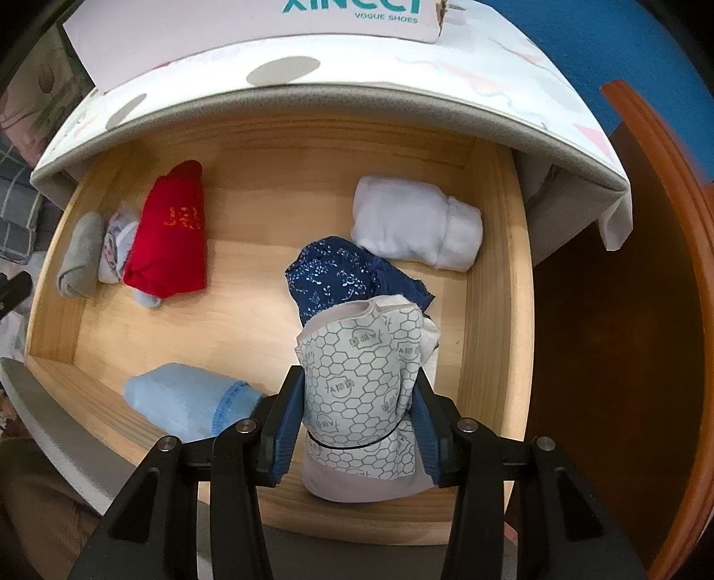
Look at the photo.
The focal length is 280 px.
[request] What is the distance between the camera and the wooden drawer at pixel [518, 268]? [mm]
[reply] Around 129 mm.
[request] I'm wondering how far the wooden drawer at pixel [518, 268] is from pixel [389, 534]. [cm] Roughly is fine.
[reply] Around 15 cm.
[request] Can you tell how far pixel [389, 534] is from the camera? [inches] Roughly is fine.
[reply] Around 4 in.
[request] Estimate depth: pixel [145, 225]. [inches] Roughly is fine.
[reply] Around 7 in.
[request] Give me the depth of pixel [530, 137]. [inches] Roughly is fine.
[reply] Around 3 in.
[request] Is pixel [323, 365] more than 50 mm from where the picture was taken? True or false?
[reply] True.
